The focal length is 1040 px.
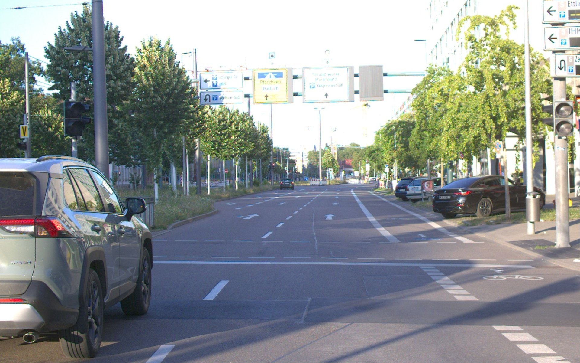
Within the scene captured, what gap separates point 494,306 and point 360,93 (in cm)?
4402

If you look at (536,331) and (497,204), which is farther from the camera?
(497,204)

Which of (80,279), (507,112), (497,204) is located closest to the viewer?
(80,279)

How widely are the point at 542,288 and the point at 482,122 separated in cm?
1693

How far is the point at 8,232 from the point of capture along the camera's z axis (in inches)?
287

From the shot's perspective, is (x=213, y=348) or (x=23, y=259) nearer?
(x=23, y=259)

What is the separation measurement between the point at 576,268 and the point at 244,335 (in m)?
9.89

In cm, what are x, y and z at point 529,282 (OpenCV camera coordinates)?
(353, 152, 1515)

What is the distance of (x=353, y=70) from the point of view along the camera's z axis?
55619 millimetres

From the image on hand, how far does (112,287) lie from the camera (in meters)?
8.97

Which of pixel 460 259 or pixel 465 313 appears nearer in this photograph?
pixel 465 313

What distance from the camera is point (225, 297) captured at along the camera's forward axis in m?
13.0

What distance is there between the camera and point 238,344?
918cm

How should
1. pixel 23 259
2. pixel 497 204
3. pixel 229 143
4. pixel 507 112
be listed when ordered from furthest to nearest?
pixel 229 143 > pixel 497 204 > pixel 507 112 > pixel 23 259

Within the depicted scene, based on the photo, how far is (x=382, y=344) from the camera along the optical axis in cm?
922

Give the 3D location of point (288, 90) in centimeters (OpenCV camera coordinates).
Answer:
(5, -466, 5584)

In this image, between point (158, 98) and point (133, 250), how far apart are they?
3448 centimetres

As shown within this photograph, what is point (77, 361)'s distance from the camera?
26.3ft

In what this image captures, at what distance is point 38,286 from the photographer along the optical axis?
289 inches

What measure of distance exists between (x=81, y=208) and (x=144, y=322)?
99.7 inches

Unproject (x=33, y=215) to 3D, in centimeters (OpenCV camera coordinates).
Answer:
(-182, 27, 741)

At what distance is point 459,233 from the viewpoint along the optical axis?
92.8 feet

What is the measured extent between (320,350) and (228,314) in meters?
2.46
